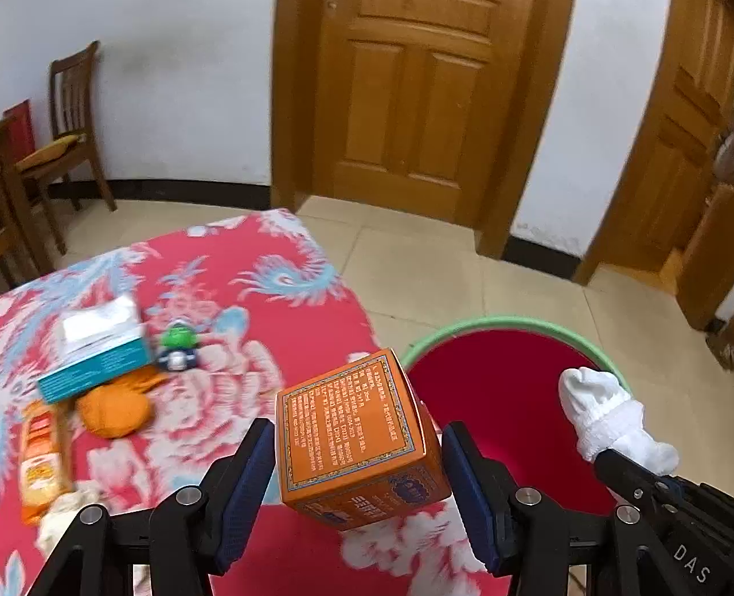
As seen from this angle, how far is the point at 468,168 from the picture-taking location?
1413mm

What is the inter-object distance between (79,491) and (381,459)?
0.666 ft

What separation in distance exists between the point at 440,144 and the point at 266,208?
79.7cm

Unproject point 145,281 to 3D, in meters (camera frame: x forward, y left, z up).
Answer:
(0.294, 0.212, 0.021)

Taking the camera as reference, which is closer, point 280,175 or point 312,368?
point 312,368

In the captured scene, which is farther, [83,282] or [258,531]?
[83,282]

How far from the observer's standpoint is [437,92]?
1.232 metres

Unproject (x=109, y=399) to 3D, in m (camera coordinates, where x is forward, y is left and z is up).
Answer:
(0.174, 0.163, -0.059)

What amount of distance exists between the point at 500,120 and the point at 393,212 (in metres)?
0.648

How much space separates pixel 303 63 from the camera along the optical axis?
3.758 ft

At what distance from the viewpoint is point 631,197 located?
1077mm

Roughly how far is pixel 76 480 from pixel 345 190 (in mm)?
1567

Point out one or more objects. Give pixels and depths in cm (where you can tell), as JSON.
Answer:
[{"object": "orange box", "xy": [356, 439], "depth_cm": 10.6}, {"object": "orange pouch", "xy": [116, 410], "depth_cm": 17.2}, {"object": "teal tissue box", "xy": [96, 353], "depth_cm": 18.0}, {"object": "green toy", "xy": [179, 344], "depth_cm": 22.6}, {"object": "bin", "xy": [491, 396], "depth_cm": 40.0}, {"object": "orange snack packet", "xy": [41, 462]}]

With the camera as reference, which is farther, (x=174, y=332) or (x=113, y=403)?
(x=174, y=332)

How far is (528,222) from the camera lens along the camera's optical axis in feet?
4.206

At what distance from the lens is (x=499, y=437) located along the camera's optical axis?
1.442 ft

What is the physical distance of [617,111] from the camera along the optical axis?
2.944ft

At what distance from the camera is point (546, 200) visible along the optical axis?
120.6 centimetres
